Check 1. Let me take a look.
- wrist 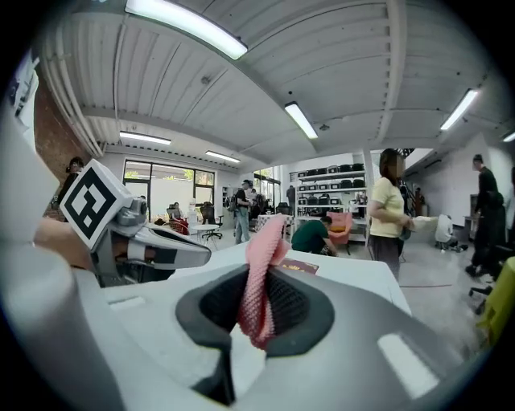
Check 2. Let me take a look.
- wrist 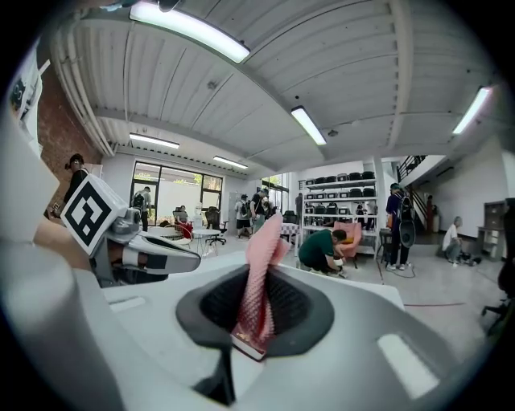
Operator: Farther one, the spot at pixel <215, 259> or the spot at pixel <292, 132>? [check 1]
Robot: the spot at pixel <292, 132>
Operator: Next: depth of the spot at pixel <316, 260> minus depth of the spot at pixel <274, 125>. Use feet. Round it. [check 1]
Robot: roughly -7 feet
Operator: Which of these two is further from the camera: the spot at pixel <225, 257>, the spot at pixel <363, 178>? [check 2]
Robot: the spot at pixel <363, 178>
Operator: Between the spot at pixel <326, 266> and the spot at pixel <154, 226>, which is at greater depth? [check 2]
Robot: the spot at pixel <154, 226>
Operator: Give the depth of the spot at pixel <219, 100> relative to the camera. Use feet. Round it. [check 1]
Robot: roughly 6 feet
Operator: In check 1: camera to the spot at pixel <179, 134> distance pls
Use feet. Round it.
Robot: roughly 8 feet
